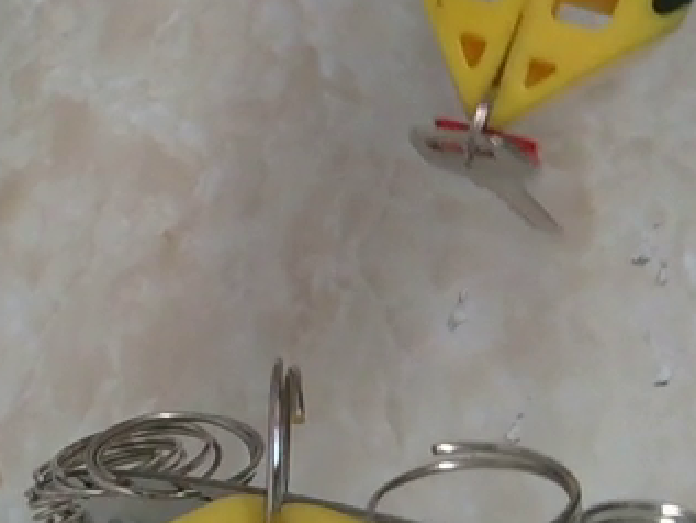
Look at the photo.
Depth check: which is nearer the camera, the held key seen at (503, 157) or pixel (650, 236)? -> held key seen at (503, 157)
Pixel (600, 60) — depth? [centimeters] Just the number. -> 15.1
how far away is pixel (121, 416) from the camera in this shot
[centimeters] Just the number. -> 39.4
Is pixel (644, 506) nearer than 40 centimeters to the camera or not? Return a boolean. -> True
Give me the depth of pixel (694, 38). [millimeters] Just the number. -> 362
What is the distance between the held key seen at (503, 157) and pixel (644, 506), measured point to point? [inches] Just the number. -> 6.7
